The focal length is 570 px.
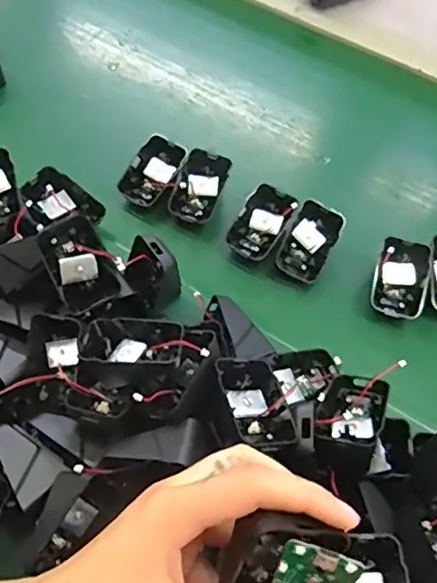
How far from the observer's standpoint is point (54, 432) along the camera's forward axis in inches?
15.71

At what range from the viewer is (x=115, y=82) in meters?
0.63

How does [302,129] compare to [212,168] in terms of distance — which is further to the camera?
[302,129]

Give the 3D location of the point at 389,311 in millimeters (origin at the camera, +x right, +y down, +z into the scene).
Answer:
(149, 17, 494)

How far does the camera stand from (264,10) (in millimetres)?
716

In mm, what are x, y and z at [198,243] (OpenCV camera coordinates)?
(-19, -46, 545)

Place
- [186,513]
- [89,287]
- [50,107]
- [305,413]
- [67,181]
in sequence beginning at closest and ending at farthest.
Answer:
1. [186,513]
2. [305,413]
3. [89,287]
4. [67,181]
5. [50,107]

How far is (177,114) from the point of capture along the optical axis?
61.3 centimetres

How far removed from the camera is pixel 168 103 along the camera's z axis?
0.62 meters

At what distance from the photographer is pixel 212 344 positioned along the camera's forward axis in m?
0.40

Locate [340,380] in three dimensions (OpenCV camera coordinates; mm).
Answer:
(91, 66, 426)

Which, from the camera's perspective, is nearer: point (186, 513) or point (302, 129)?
point (186, 513)

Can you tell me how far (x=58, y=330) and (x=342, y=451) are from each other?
0.710 feet

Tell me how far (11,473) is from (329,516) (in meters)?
0.23

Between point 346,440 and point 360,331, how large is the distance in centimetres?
14.4

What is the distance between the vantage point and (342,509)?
24.0 cm

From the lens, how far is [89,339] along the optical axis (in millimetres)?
404

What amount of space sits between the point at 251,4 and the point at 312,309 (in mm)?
440

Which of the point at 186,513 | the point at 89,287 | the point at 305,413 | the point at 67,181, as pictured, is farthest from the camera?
the point at 67,181

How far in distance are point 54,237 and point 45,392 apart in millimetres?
116

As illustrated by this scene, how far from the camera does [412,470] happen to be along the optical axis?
378 millimetres

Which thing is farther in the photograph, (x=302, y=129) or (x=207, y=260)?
(x=302, y=129)

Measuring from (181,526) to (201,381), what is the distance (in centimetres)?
14.9
